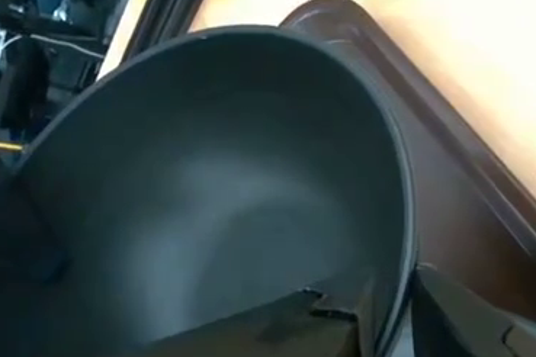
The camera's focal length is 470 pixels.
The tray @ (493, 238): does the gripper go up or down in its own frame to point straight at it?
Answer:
Down.
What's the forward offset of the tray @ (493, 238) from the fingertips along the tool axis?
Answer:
10.0 cm.
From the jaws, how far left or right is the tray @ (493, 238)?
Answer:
Right: 6.0 cm.
